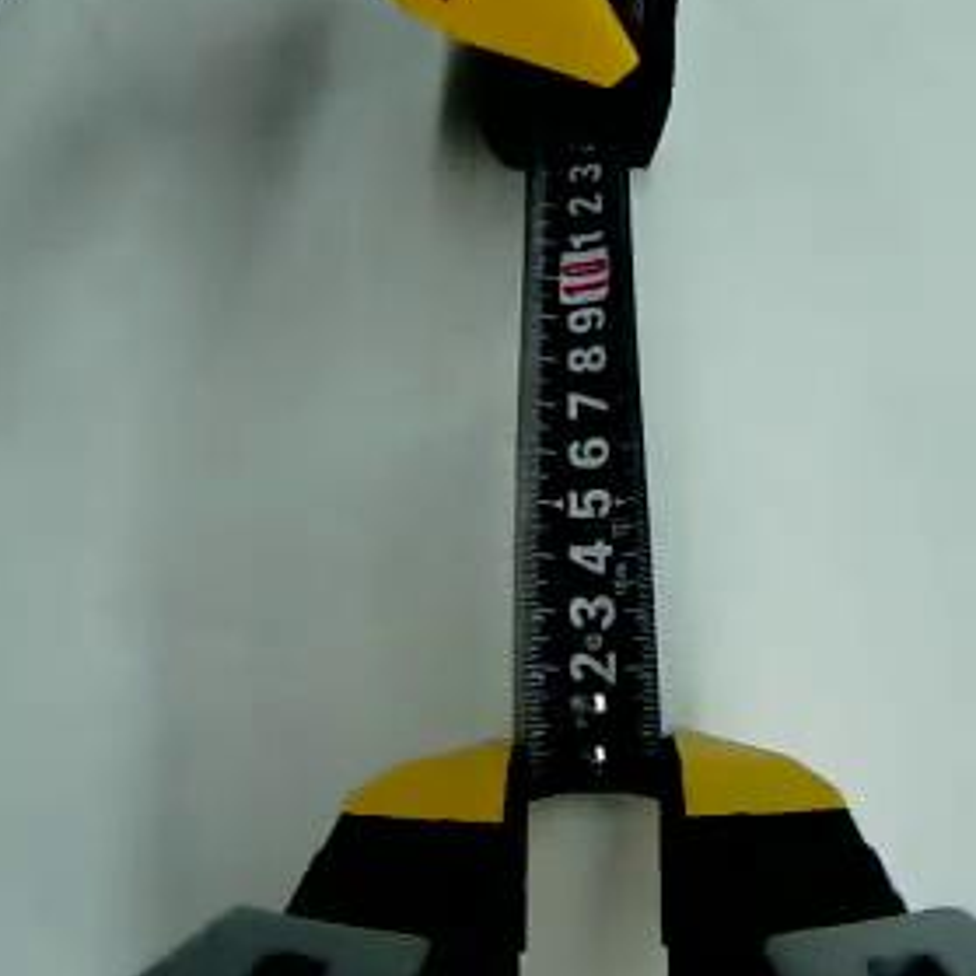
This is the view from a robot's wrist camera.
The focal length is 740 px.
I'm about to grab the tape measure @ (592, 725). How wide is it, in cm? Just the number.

2.2

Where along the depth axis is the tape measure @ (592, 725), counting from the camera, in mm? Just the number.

110

